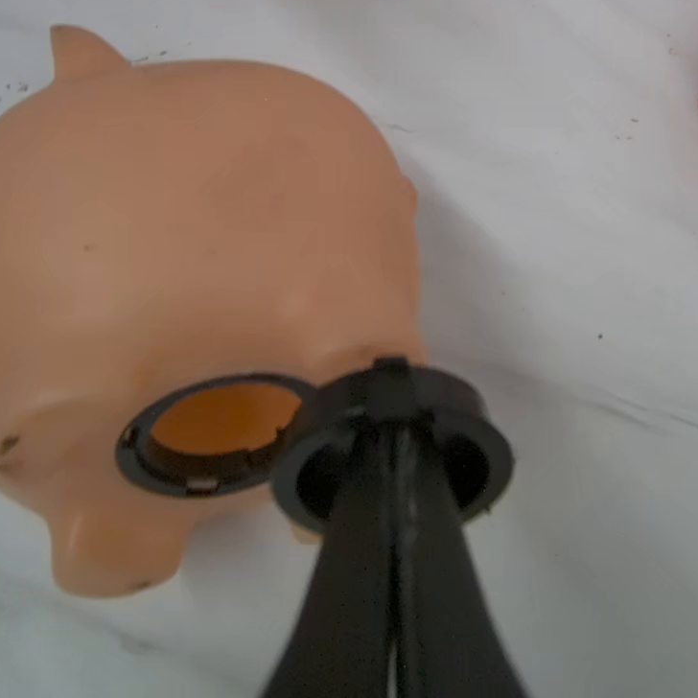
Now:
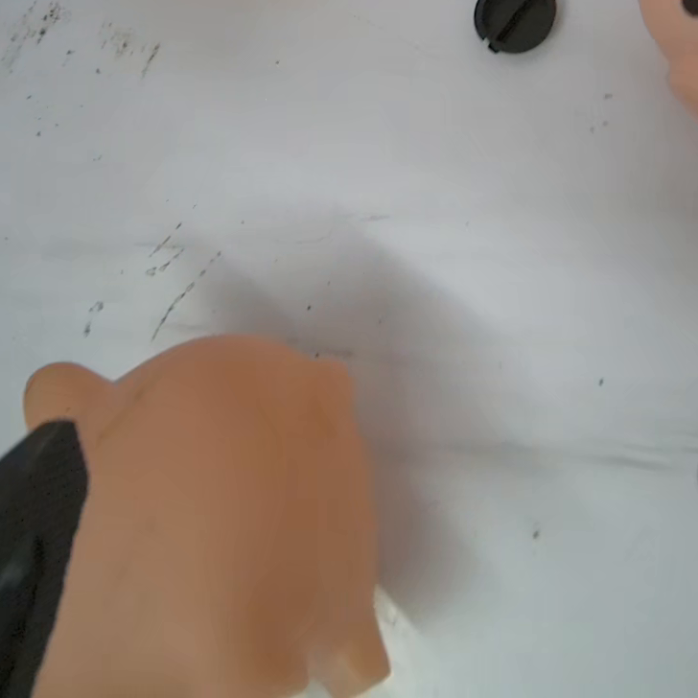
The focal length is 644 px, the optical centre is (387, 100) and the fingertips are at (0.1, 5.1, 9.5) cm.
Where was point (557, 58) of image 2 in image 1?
[592, 77]
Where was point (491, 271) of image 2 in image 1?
[509, 211]
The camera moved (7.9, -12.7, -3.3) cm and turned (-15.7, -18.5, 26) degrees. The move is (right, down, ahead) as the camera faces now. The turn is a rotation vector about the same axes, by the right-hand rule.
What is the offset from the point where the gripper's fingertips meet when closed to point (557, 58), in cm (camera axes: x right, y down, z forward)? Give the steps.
Match in image 1: (592, 77)
Lens distortion: small
With the camera's turn undone = (592, 77) rotated by (15.7, 18.5, -26) degrees = (791, -291)
Parallax in y = -291 − 58 = -349 px
Pixels from centre = -291 − 100 = -391 px
Depth = (focal length × move down − pixels from centre × move ahead) / parallax = (644 × (-12.7) − (-391) × (-3.3)) / (-349) = (-8178.8 − 1290.3) / (-349) = -9469.1 / (-349) = 27.1 cm
Right of the camera ≈ 7.1 cm
Down from the camera ≈ -1.6 cm
Offset = (right, down, depth) − fingertips = (7.1, -1.6, 27.1) − (0.1, 5.1, 9.5) = (7.0, -6.7, 17.6) cm
Would the fingertips close on that exact spot? no
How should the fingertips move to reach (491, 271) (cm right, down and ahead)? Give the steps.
Match in image 1: (509, 211)
Lens distortion: small
With the camera's turn undone = (509, 211) rotated by (15.7, 18.5, -26) degrees = (743, -85)
Parallax in y = -85 − 271 = -356 px
Pixels from centre = -85 − 100 = -185 px
Depth = (focal length × move down − pixels from centre × move ahead) / parallax = (644 × (-12.7) − (-185) × (-3.3)) / (-356) = (-8178.8 − 610.5) / (-356) = -8789.3 / (-356) = 24.7 cm
Right of the camera ≈ 4.0 cm
Down from the camera ≈ 6.1 cm
Offset = (right, down, depth) − fingertips = (4.0, 6.1, 24.7) − (0.1, 5.1, 9.5) = (3.9, 1.0, 15.2) cm
Would the fingertips close on that exact spot? no
